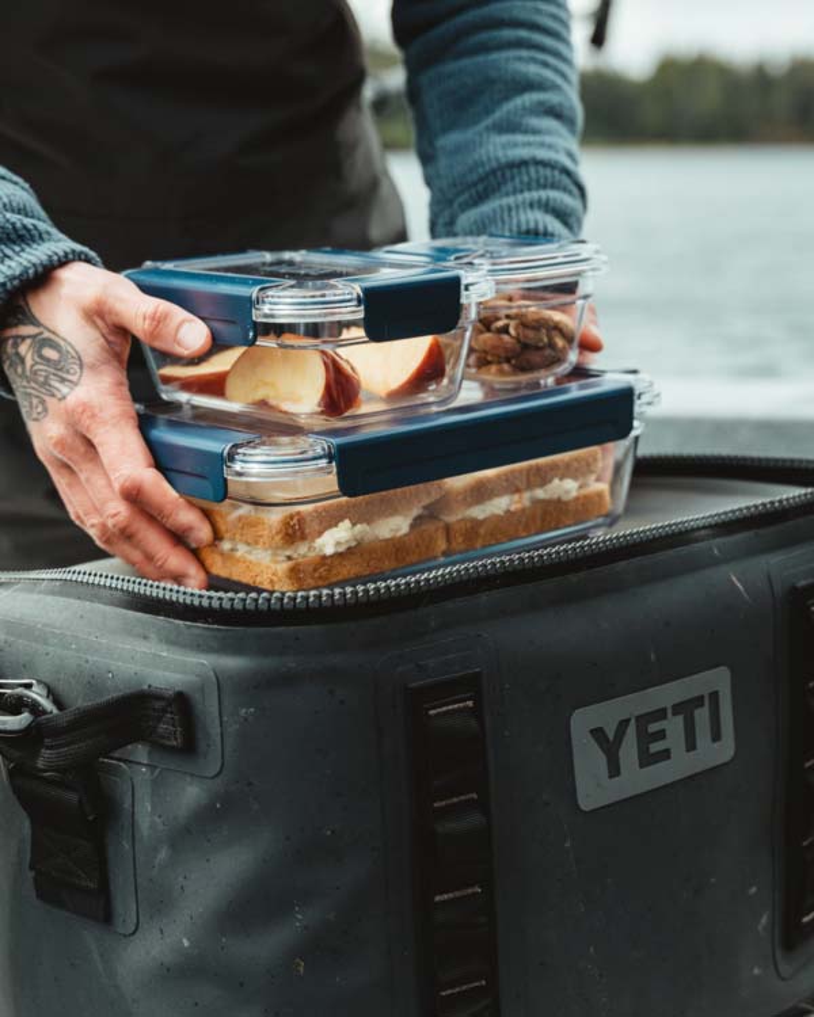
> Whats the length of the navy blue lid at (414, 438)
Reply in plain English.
I'd guess 20.2 cm.
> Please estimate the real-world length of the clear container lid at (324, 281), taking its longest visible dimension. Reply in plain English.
I'd put the clear container lid at (324, 281) at 14.6 cm.
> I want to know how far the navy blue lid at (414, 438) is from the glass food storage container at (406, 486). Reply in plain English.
Just about 2.1 cm.
